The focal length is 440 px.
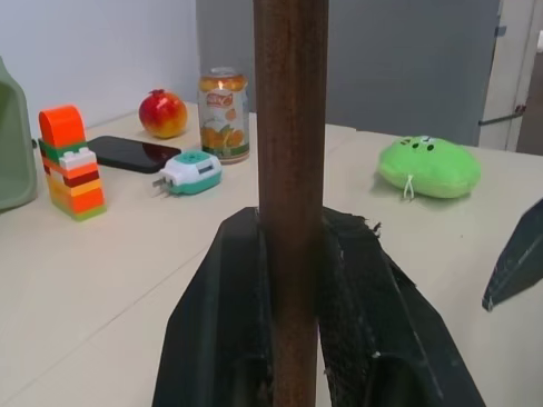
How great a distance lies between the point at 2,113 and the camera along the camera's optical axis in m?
0.454

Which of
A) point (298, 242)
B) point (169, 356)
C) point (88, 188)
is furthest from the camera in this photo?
point (88, 188)

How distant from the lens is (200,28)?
889 millimetres

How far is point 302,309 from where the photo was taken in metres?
0.088

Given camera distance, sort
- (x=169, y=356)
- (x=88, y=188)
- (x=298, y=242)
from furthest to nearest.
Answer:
(x=88, y=188), (x=298, y=242), (x=169, y=356)

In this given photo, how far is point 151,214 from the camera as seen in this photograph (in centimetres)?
44.3

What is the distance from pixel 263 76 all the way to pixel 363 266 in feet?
0.121

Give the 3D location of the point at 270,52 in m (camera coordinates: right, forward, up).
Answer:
(0.000, 0.074, 0.026)

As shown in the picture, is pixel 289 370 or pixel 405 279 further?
pixel 289 370

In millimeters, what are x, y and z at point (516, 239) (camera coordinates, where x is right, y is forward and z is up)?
(90, 166, -13)

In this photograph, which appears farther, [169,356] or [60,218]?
[60,218]

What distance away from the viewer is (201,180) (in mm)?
479

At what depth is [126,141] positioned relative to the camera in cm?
62.3

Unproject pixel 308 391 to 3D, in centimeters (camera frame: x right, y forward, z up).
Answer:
(0.8, 10.0, -4.2)

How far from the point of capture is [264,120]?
7.9 centimetres

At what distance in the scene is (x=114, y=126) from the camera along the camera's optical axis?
71.3 centimetres

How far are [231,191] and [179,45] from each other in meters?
0.493

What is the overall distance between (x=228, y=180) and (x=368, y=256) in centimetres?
44.2

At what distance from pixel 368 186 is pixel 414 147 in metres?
0.064

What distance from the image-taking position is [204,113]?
53.3 cm

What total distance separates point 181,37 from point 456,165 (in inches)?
24.48

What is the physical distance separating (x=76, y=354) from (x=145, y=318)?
50 millimetres

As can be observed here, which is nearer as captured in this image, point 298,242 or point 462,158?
point 298,242
